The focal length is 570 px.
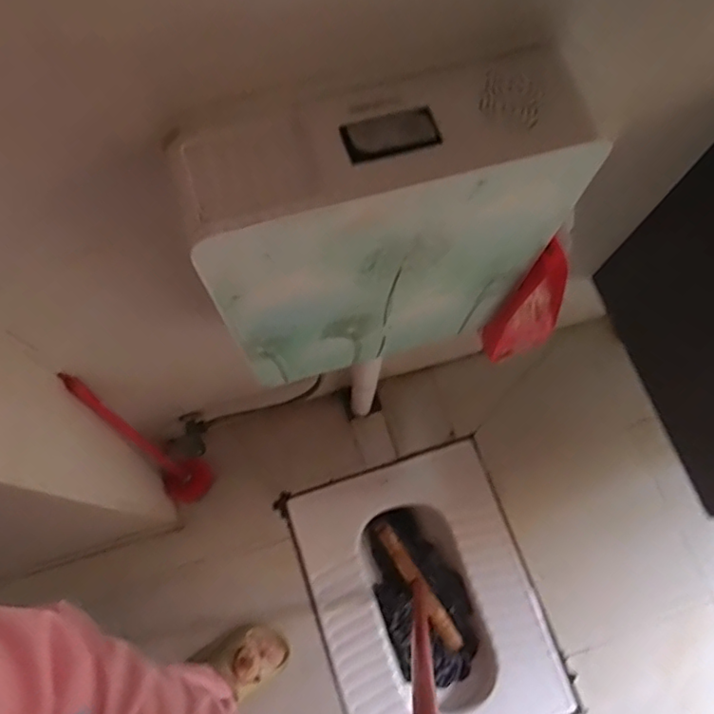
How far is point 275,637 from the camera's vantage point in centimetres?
117.1

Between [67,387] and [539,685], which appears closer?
[67,387]

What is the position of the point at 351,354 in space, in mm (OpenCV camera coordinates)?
(-7, -3, 776)

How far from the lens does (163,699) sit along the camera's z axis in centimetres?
31.6

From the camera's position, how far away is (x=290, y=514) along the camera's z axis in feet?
4.147

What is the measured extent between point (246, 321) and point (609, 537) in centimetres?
103.5

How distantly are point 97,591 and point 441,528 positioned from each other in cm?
74.1

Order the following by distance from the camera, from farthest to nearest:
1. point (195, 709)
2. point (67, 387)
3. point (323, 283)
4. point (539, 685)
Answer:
point (539, 685) → point (67, 387) → point (323, 283) → point (195, 709)

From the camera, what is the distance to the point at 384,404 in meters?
1.348

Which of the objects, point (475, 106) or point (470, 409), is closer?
point (475, 106)

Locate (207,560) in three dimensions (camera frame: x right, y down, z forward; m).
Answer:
(-0.326, 0.443, 1.244)

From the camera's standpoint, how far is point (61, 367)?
80.9 cm

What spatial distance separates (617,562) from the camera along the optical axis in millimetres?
1237

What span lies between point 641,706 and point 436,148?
1217mm

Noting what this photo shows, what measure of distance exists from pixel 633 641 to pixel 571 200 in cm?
104.3

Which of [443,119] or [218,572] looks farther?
[218,572]

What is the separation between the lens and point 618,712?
3.758 ft

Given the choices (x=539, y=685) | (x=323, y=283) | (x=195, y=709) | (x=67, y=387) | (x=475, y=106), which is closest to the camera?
(x=195, y=709)

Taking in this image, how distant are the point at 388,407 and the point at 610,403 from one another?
53.0 centimetres

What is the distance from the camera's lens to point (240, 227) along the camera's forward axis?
17.22 inches

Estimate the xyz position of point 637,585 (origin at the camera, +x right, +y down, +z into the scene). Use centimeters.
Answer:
(59.9, 48.7, 121.9)

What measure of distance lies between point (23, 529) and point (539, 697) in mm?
1023

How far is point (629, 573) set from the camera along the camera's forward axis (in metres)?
1.229
